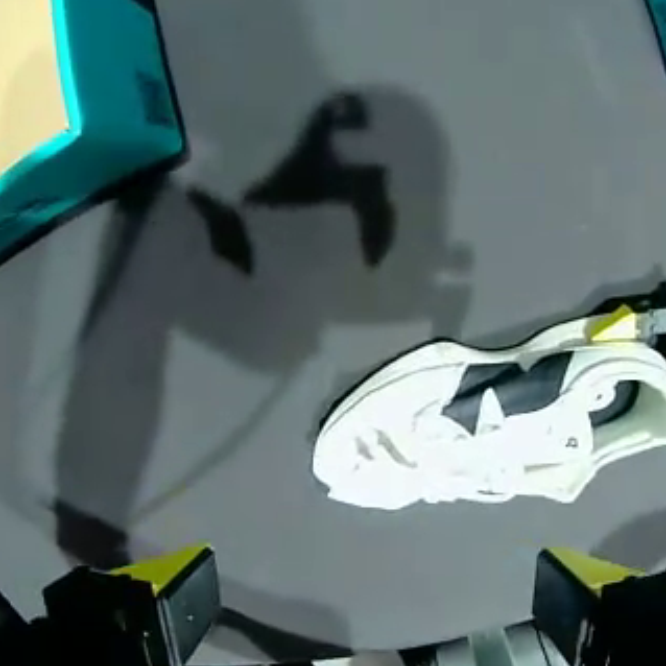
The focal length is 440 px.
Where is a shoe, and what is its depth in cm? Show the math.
Location: (456, 422)
Edges: (491, 351), (513, 496)
Size in the image = √((513 − 491)² + (496 − 351)²) = 147 px
Actual size ≈ 10.9 cm
Distance from the camera = focal length × actual size ÷ size in the image = 440 × 10.9 ÷ 147 = 32.6 cm
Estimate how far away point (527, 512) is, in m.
0.44
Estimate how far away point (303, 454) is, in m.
0.38
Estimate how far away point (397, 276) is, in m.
0.32
